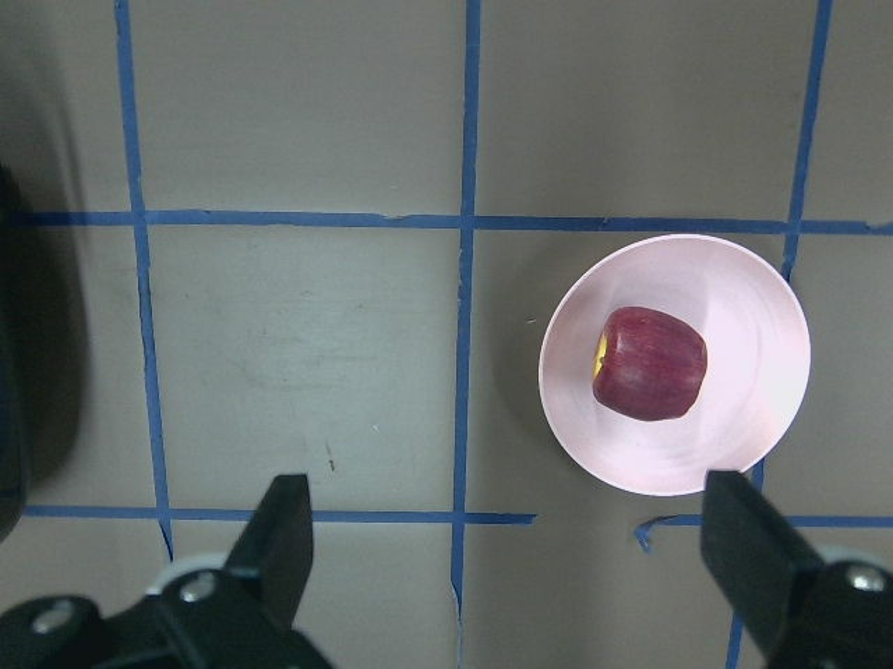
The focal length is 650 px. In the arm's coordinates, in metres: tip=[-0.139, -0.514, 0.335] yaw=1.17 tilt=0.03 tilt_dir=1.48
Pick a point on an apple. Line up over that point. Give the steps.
Apple: pixel (649, 368)
Where the gripper would land: (472, 294)
Offset right in the picture ≈ 0.113 m
Offset up in the picture ≈ -0.039 m
Picture right, in the arm's axes = (cos(yaw), sin(yaw)) = (cos(1.17), sin(1.17)) = (0.390, 0.921)
Picture up, in the arm's axes = (-sin(yaw), cos(yaw)) = (-0.921, 0.390)
Move = offset right × picture right + offset up × picture up = 0.113 × (0.390, 0.921) + (-0.039) × (-0.921, 0.390) = (0.080, 0.089) m
Goal = tip + move = (-0.139, -0.514) + (0.080, 0.089) = (-0.059, -0.425) m
Length of the move = √(0.080² + 0.089²) = 0.120 m
Lined up before the move (within 0.02 m)? 0.120 ≥ 0.02, so no
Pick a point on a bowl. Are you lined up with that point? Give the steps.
Bowl: pixel (708, 282)
Where the gripper would land: (472, 294)
Offset right in the picture ≈ 0.174 m
Offset up in the picture ≈ 0.009 m
Picture right, in the arm's axes = (cos(yaw), sin(yaw)) = (cos(1.17), sin(1.17)) = (0.390, 0.921)
Picture up, in the arm's axes = (-sin(yaw), cos(yaw)) = (-0.921, 0.390)
Move = offset right × picture right + offset up × picture up = 0.174 × (0.390, 0.921) + 0.009 × (-0.921, 0.390) = (0.060, 0.164) m
Goal = tip + move = (-0.139, -0.514) + (0.060, 0.164) = (-0.079, -0.350) m
Length of the move = √(0.060² + 0.164²) = 0.175 m
Lined up (within 0.02 m)? 0.175 ≥ 0.02, so no
